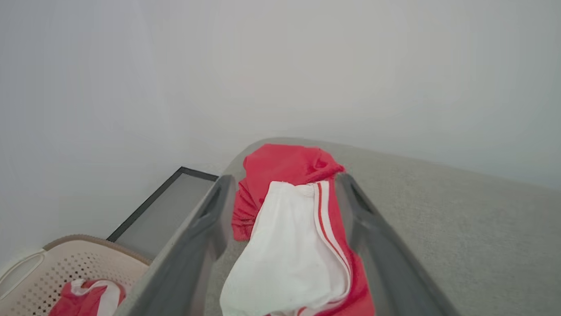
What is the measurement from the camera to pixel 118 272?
59.2 cm

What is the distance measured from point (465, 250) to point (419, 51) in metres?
0.35

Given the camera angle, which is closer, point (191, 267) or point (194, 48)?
point (191, 267)

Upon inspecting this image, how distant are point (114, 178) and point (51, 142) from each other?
0.20 meters

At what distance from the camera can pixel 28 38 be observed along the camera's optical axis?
1.379 ft

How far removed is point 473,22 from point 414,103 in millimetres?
170

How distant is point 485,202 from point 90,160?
2.582 feet

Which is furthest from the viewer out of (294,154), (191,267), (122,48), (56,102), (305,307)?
(122,48)

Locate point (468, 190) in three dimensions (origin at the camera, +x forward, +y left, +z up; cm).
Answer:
(37.4, -28.6, -5.0)

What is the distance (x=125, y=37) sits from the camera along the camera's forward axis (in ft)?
1.96

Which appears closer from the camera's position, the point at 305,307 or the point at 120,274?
the point at 305,307

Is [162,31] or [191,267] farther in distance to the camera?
[162,31]

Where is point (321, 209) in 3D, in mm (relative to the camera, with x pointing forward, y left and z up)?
(260, -42, -52)

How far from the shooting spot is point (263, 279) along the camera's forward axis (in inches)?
7.79

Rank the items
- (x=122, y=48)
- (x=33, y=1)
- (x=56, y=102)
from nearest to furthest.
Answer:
(x=33, y=1) → (x=56, y=102) → (x=122, y=48)

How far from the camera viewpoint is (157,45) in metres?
0.67

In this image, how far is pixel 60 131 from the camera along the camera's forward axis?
20.42 inches

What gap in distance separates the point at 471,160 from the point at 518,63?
213 millimetres

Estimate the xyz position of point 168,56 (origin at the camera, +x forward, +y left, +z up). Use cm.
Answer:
(67.4, 30.4, 27.5)

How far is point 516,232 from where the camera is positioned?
30.4cm

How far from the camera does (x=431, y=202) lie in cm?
35.0

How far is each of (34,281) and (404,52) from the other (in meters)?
0.87

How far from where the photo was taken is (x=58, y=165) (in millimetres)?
531
